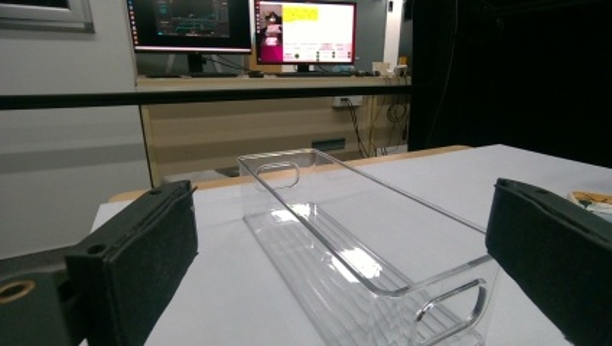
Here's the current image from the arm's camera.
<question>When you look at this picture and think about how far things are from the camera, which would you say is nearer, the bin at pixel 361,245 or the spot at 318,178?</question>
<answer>bin at pixel 361,245</answer>
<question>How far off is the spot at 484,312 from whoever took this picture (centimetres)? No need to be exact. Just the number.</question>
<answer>18</answer>
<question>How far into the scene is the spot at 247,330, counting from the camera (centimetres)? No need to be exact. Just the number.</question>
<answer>22</answer>
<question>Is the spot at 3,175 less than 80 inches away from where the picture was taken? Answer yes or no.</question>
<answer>Yes</answer>
